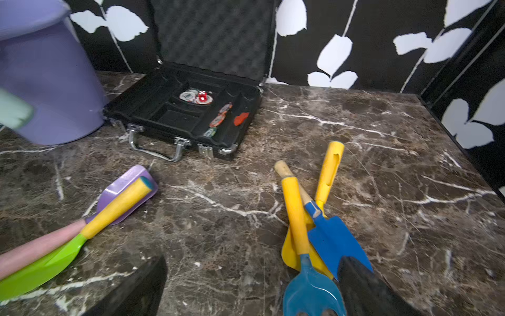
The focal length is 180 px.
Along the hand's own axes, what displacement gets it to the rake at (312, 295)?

7.2 cm right / 13.6 cm down / 5.9 cm forward

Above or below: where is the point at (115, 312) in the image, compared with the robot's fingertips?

below

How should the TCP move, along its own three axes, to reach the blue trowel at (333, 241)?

11.3 cm right / 11.0 cm down / 11.0 cm forward

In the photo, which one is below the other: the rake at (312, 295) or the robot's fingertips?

the rake at (312, 295)

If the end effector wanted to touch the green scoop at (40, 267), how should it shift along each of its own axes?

26.1 cm left / 11.8 cm down / 7.7 cm forward

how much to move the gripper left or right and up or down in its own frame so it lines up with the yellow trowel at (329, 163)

12.8 cm right / 4.4 cm down

